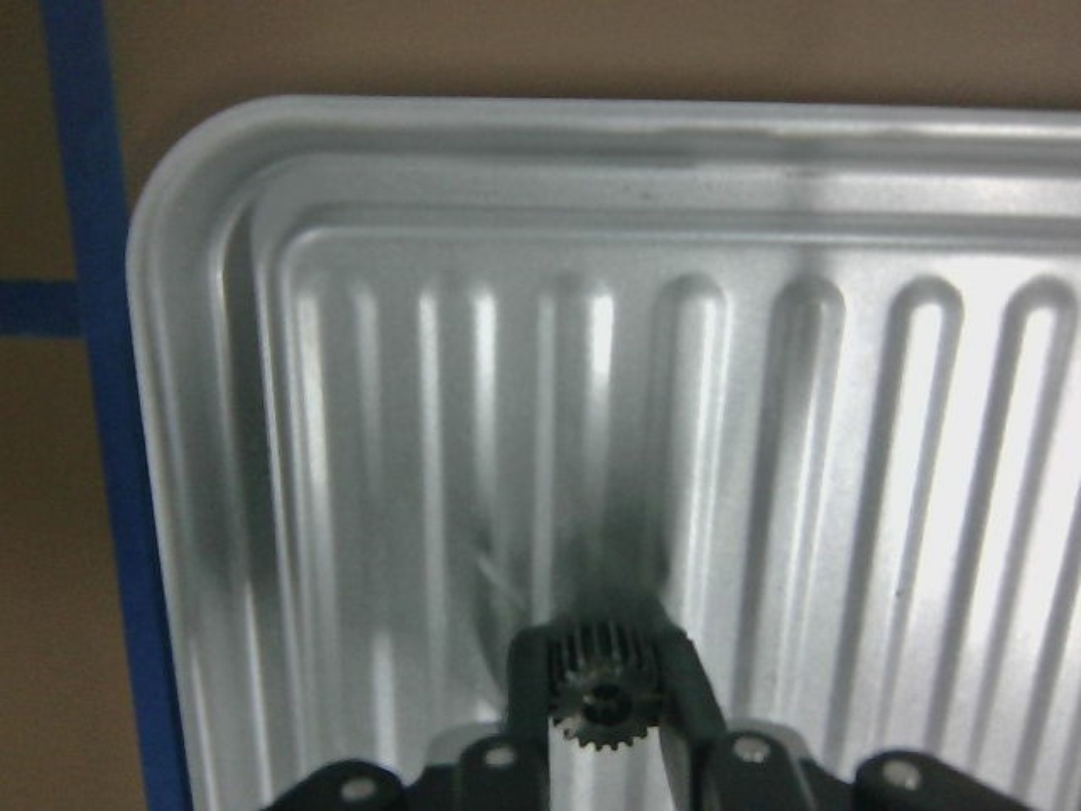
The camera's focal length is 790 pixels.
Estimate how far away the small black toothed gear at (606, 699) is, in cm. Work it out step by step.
Real size ≈ 2.4 cm
Edges: (603, 620), (608, 747)
Size in the image = sqrt((608 - 603)^2 + (747 - 620)^2) = 127 px
Depth = focal length * real size / size in the image = 790 * 2.4 / 127 = 14.9 cm
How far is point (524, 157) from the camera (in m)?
0.134
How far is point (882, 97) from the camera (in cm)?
13.4
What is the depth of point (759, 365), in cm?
14.5
